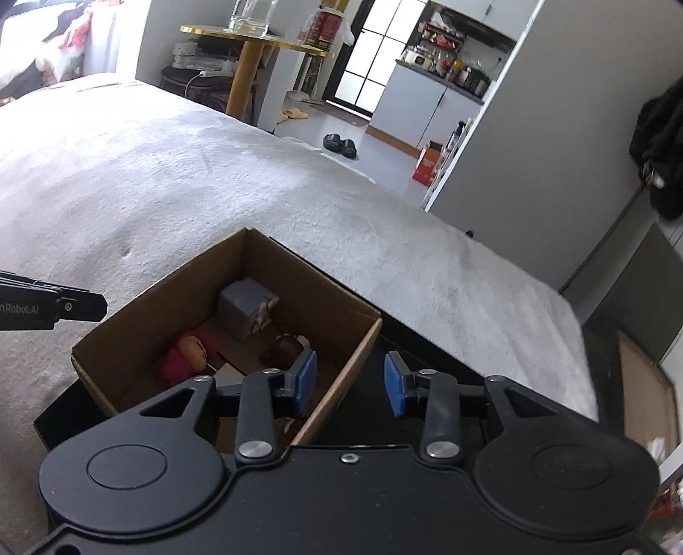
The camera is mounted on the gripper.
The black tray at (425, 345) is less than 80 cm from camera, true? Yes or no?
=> Yes
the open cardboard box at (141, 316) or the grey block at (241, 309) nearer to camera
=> open cardboard box
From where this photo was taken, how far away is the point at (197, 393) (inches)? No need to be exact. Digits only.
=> 3
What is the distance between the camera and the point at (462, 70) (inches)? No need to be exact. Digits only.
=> 89
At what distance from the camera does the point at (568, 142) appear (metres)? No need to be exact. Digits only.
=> 1.15
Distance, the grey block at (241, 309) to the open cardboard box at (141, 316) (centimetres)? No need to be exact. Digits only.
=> 9
